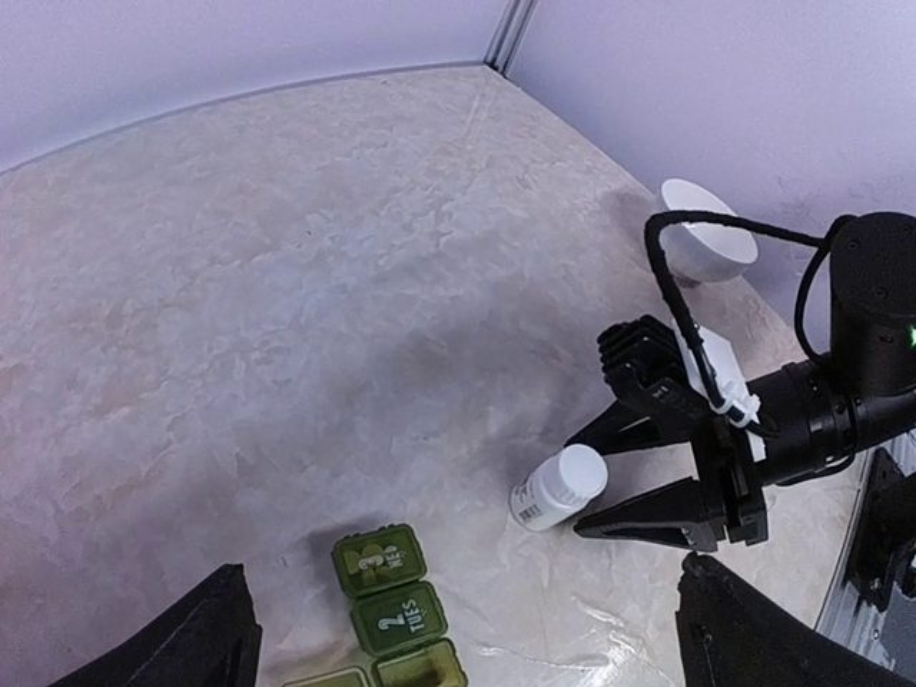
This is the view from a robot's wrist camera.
- Suppose the lid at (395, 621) got nudged directly toward the small white bottle at (561, 487). Would it move to the left or right in the image?
- right
- If this photo were rotated a full 360 degrees, would the small white bottle at (561, 487) end up to the left or right of the lid?
- right
